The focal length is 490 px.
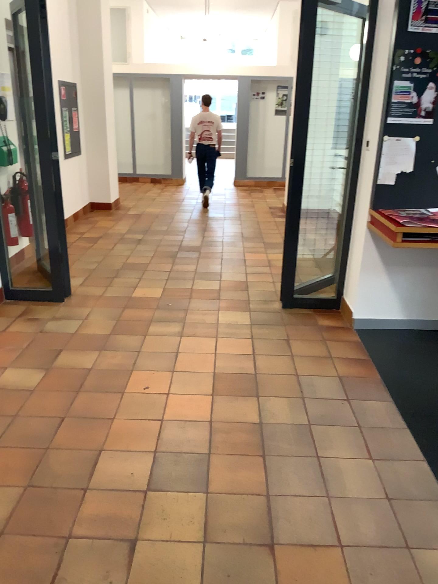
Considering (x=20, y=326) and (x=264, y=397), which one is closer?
(x=264, y=397)

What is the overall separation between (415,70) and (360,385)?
6.46 ft

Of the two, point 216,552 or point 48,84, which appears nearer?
point 216,552

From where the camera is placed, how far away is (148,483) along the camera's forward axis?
6.78 feet

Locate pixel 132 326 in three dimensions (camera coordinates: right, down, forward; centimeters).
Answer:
(-63, 30, 358)

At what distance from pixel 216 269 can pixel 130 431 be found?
104 inches

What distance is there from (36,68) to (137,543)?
3.16 m

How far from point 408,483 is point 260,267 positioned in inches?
121

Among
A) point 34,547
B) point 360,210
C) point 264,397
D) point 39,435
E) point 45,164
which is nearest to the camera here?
point 34,547

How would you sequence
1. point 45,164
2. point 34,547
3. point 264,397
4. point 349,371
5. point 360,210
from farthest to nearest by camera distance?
1. point 45,164
2. point 360,210
3. point 349,371
4. point 264,397
5. point 34,547

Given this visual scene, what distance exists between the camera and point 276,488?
81.3 inches

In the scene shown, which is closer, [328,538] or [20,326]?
[328,538]

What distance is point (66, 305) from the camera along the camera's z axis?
3918 millimetres

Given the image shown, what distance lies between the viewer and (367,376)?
2.97m

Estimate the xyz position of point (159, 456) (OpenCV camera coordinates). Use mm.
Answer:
(-268, 784, 2238)

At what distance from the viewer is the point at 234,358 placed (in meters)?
3.16

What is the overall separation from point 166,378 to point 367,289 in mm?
1636

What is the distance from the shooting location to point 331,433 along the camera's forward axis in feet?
7.97

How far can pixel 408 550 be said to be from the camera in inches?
70.4

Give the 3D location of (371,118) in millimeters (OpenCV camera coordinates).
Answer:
(1011, -1098, 3203)

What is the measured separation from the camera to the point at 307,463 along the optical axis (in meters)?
2.22

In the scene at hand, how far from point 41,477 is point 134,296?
7.13ft

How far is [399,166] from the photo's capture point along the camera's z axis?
3.19 metres
